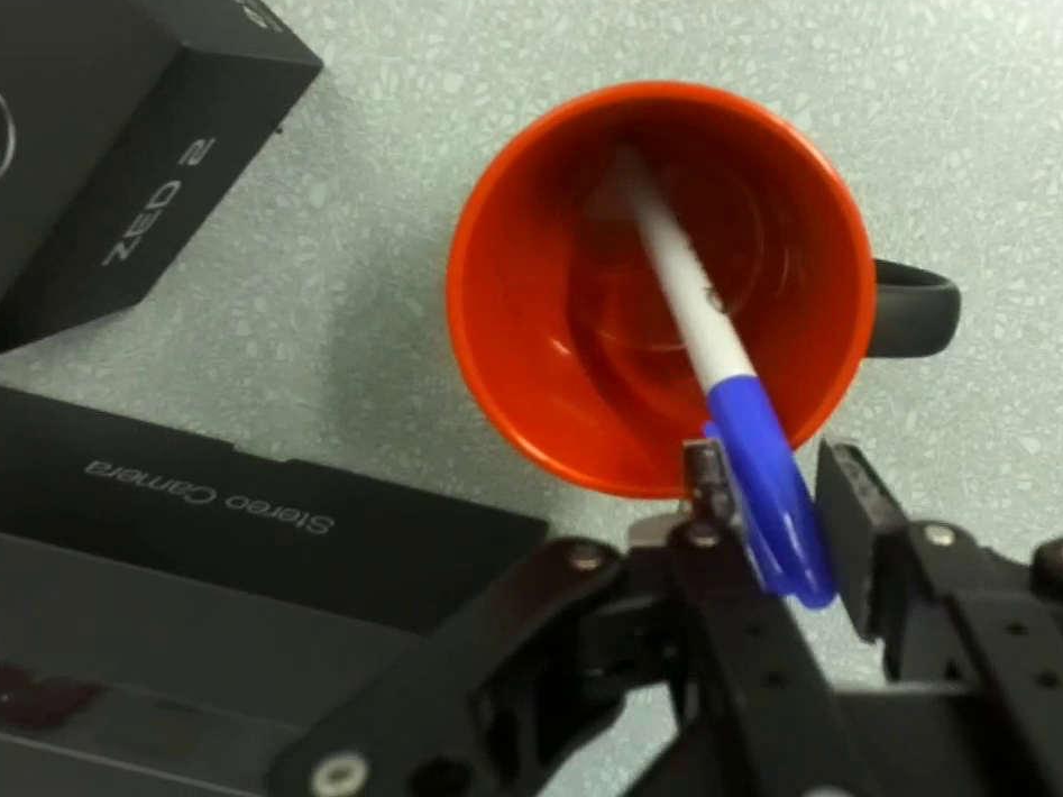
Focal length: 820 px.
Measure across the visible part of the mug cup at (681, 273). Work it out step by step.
Real size ≈ 8.7 cm
Edge pixels: (459, 368), (854, 200)
Apparent size = √((854 − 459)² + (368 − 200)²) = 429 px
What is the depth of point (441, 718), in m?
0.089
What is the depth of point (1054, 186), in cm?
24.1
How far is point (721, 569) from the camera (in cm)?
11.6
